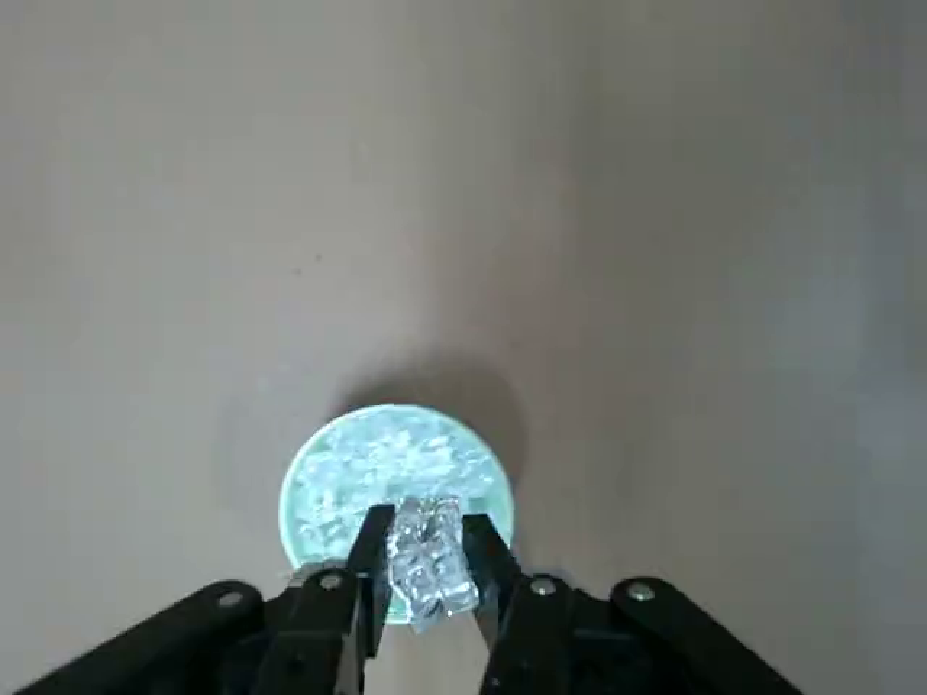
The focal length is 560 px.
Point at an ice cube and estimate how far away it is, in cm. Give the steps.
Position in the image: (433, 566)
Edge pixels: (413, 497), (439, 616)
Apparent span = √((439 − 413)² + (616 − 497)²) = 122 px
Real span ≈ 2.9 cm
Depth = focal length × real span / apparent span = 560 × 2.9 / 122 = 13.3 cm
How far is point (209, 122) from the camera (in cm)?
34.4
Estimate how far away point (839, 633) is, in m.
0.395
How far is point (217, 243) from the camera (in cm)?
35.5
